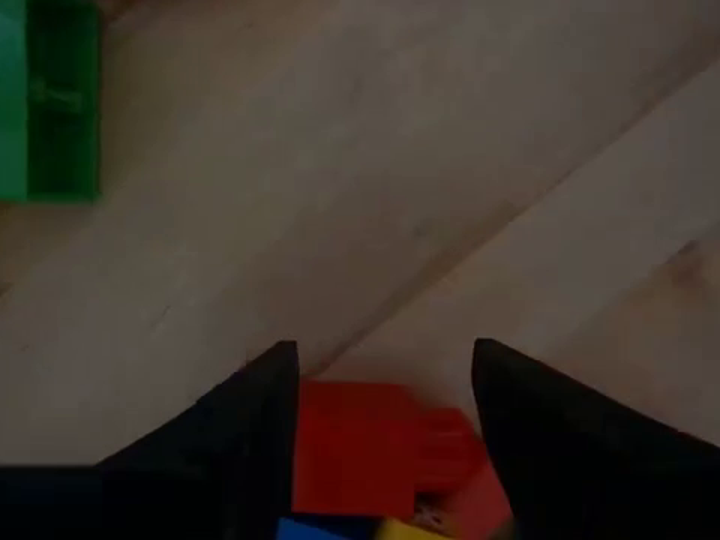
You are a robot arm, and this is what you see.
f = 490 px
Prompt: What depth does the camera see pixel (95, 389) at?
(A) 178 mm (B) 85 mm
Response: A

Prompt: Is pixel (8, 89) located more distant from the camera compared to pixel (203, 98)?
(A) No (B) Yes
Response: A

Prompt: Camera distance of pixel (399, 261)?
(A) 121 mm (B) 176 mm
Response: B

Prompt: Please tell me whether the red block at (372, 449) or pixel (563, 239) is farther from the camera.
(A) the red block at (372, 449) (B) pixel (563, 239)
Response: B

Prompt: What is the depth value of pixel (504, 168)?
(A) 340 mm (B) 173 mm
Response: B

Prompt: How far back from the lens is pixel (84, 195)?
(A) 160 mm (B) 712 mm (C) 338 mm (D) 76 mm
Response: A

